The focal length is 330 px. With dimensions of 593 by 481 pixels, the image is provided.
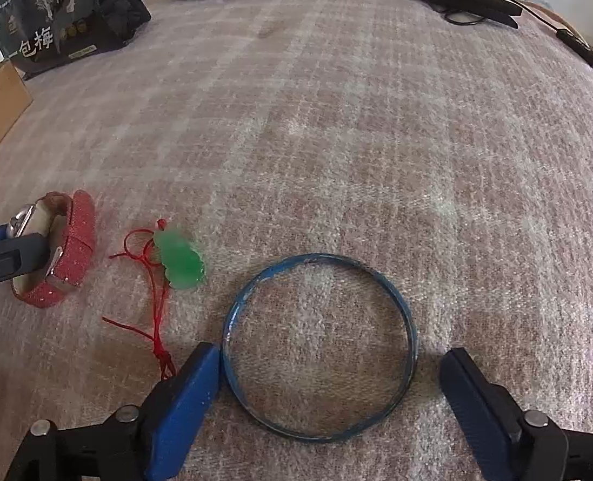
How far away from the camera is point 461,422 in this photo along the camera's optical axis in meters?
0.080

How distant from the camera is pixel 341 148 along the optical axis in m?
0.159

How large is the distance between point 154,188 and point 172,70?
4.90 inches

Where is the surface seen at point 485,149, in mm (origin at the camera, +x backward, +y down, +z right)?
(-151, -50, 98)

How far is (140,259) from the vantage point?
13.9 centimetres

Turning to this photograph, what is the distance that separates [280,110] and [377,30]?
0.447 ft

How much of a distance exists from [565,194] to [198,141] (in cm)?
20.1

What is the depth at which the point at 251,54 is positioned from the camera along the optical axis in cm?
21.9

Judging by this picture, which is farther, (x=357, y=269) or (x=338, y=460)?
(x=357, y=269)

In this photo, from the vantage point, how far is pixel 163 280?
13.3cm

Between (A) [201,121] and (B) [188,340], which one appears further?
(A) [201,121]

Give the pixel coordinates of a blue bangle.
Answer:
(320,345)

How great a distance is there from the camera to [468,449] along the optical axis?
3.43 inches

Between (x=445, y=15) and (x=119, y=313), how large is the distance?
36.1 centimetres

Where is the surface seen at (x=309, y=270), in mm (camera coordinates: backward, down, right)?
(-128, 12, 5)

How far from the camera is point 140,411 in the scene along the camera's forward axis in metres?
0.070

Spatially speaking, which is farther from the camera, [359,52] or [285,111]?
[359,52]

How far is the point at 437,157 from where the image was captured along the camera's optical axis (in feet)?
0.493
